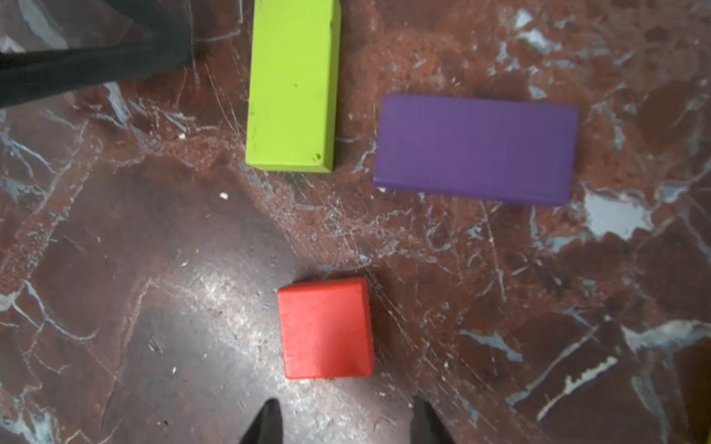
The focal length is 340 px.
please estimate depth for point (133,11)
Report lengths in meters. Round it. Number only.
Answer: 0.12
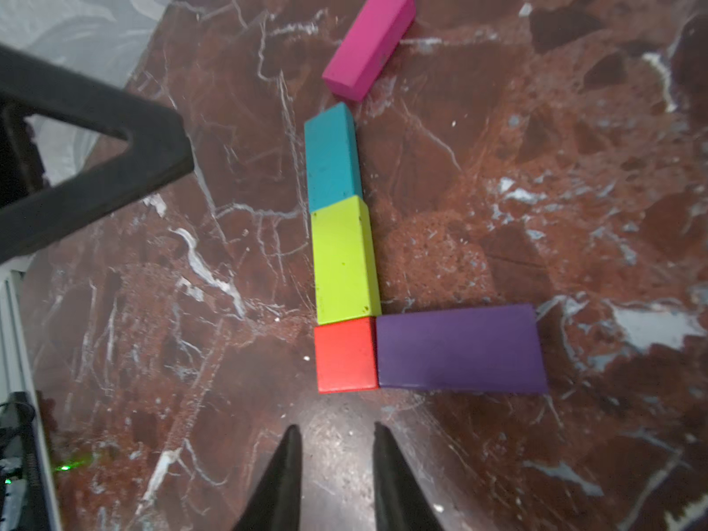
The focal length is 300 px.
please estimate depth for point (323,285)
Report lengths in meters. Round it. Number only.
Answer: 0.15
